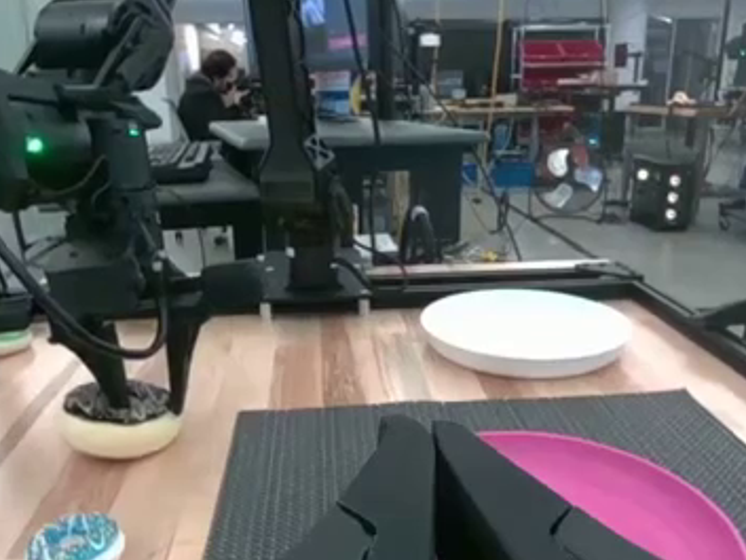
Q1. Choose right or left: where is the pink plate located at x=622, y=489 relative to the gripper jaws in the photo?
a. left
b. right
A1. b

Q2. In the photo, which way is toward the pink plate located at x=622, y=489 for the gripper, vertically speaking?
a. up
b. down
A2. b

